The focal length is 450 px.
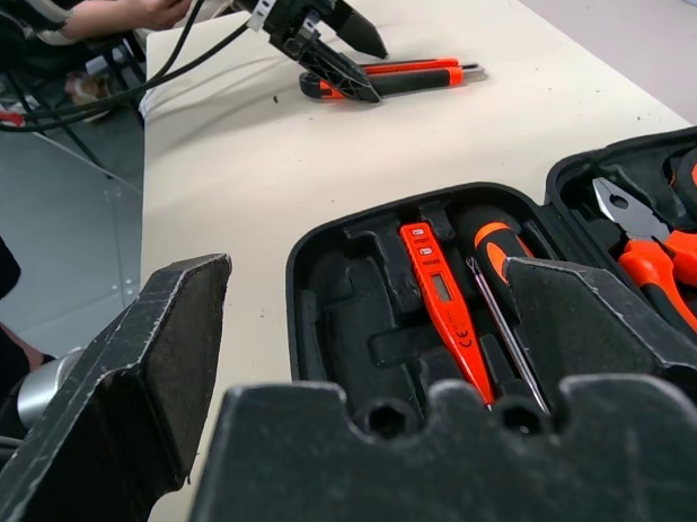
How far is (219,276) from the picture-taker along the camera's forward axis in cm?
9.6

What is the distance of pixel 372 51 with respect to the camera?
37.3 centimetres

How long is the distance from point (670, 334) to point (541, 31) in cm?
36.4

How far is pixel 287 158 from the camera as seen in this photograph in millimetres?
333

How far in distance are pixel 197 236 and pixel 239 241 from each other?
1.35 inches

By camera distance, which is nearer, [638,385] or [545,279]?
[638,385]

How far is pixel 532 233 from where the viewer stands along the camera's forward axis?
0.768ft

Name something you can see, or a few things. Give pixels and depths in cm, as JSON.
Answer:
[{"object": "tester pen", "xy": [443, 303], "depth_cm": 21.5}]

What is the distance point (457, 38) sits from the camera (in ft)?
1.218

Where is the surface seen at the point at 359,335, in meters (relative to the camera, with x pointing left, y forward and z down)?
(-0.006, 0.231, 0.038)

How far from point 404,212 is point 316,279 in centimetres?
6.2

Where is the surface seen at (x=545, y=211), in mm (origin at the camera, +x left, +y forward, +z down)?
(-103, 235, -26)

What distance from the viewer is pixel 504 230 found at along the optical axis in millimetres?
234

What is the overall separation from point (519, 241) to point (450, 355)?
0.073 metres

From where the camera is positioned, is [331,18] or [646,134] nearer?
[646,134]

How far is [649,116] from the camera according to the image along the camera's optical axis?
0.266 meters

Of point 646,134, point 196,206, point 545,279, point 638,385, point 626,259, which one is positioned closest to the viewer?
point 638,385

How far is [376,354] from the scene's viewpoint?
0.731ft
